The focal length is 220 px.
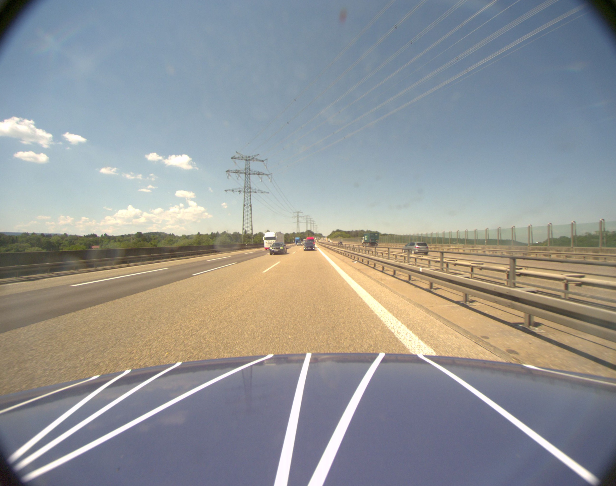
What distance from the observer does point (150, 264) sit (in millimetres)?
19053

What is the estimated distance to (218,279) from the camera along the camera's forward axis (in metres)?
10.2

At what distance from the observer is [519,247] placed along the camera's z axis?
25730 mm

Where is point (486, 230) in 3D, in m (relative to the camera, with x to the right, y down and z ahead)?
(25.03, -2.16, 30.57)

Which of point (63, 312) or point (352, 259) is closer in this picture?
point (63, 312)

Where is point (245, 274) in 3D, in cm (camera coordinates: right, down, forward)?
(-347, 158, 1173)

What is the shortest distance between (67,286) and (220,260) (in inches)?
467

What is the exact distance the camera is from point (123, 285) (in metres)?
9.53

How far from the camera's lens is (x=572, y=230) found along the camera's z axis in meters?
20.6

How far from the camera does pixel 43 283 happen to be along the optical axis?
35.6ft

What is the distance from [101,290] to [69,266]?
305 inches

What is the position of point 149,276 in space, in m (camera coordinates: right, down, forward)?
(-9.00, 1.74, 12.18)

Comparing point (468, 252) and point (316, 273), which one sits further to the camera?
point (468, 252)

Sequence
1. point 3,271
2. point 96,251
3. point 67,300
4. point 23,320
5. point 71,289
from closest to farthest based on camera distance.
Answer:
point 23,320 → point 67,300 → point 71,289 → point 3,271 → point 96,251

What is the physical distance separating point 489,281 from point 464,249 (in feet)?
96.9

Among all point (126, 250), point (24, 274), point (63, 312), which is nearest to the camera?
point (63, 312)

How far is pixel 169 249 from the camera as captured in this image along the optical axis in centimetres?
2428

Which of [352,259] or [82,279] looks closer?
[82,279]

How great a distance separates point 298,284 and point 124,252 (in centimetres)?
1817

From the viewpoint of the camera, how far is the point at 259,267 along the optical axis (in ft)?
48.6

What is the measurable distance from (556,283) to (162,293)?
11080 millimetres

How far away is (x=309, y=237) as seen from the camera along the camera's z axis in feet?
161

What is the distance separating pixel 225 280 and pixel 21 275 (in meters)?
12.1
